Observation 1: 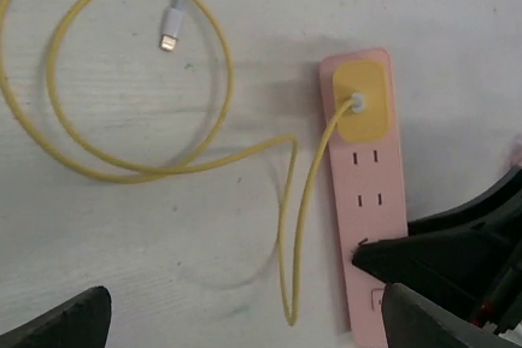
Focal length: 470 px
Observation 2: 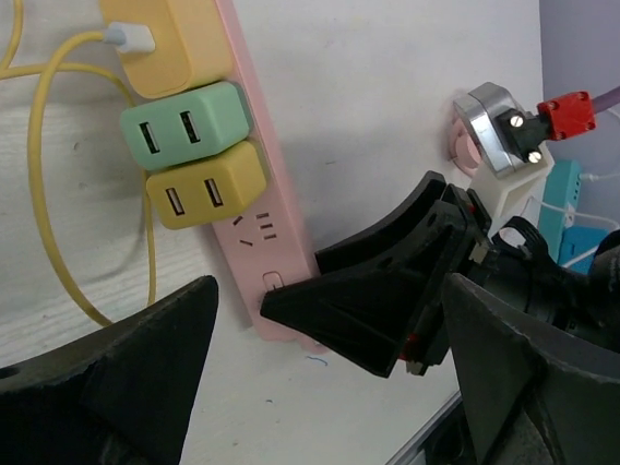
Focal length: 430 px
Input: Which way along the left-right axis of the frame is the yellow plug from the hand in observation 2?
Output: Left
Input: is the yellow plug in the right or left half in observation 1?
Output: Right
